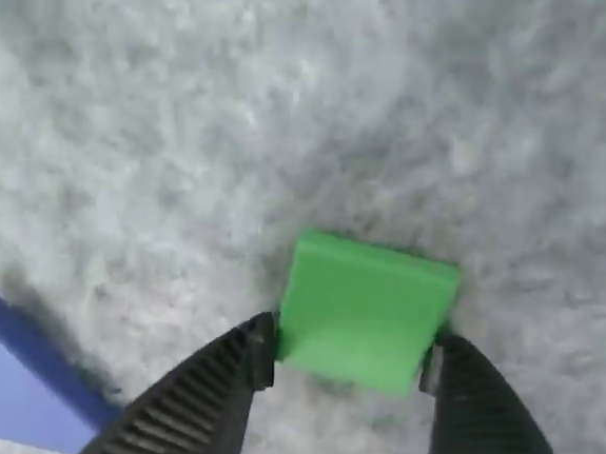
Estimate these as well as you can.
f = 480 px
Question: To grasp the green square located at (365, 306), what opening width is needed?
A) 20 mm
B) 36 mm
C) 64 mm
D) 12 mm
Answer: B

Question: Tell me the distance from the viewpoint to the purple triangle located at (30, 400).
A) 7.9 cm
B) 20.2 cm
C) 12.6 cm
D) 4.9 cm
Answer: C

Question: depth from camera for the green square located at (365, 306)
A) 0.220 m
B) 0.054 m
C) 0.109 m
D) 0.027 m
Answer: C

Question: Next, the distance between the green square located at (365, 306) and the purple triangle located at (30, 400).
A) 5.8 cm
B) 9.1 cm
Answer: B

